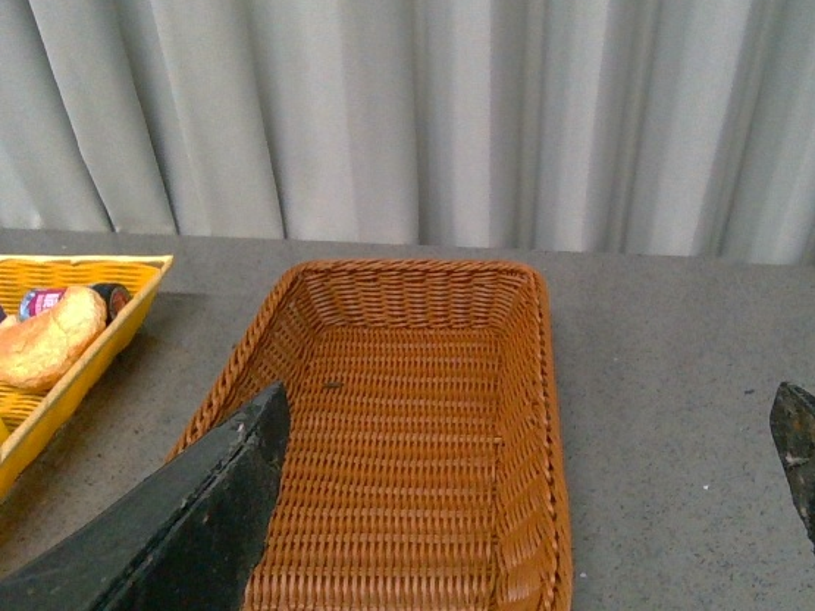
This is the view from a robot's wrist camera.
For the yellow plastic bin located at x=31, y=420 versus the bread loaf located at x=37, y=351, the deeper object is the bread loaf.
